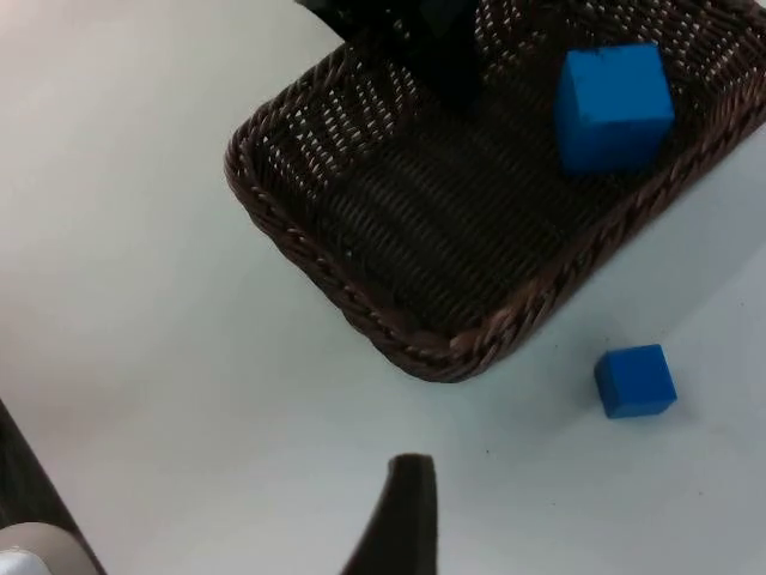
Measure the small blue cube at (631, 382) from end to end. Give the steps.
Actual span ≈ 3.6 cm
Edges: (598, 388), (670, 376)
Span in pixels = √((670 − 598)² + (388 − 376)²) = 73 px
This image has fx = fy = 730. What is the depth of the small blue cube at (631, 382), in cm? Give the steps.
Depth = focal length × actual span ÷ span in pixels = 730 × 3.6 ÷ 73 = 36.0 cm
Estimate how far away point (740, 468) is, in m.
0.372
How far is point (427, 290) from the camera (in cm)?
40.8
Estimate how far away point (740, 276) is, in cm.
41.5
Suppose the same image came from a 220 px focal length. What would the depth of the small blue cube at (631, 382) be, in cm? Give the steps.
Depth = focal length × actual span ÷ span in pixels = 220 × 3.6 ÷ 73 = 10.8 cm
